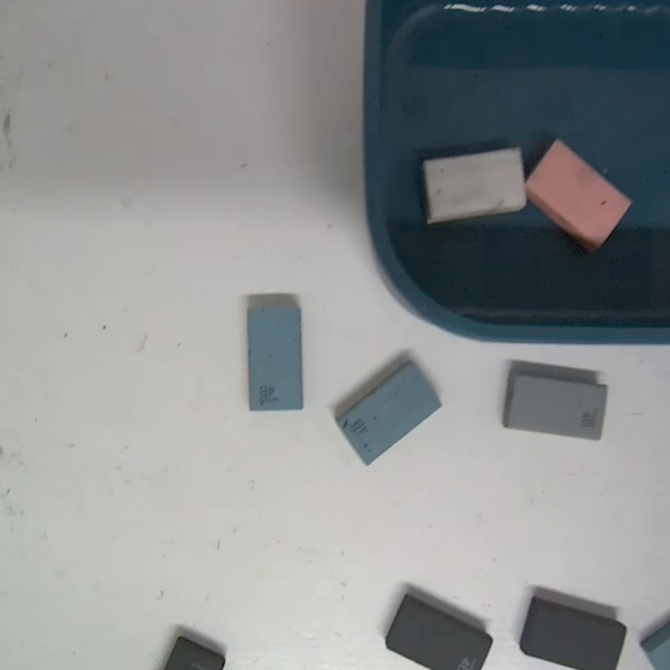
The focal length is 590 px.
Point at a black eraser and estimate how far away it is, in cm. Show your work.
Pixel: (429, 636)
Edge pixels: (394, 617), (483, 662)
Apparent size = sqrt((483 - 394)^2 + (662 - 617)^2) = 100 px
Actual size ≈ 4.6 cm
Distance from the camera = focal length * actual size / apparent size = 590 * 4.6 / 100 = 27.1 cm
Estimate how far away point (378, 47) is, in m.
0.209
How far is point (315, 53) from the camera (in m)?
0.275
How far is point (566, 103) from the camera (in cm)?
27.5
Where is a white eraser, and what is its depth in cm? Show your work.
Pixel: (476, 184)
Edge pixels: (426, 192), (524, 178)
Apparent size = sqrt((524 - 426)^2 + (192 - 178)^2) = 99 px
Actual size ≈ 4.5 cm
Distance from the camera = focal length * actual size / apparent size = 590 * 4.5 / 99 = 26.8 cm
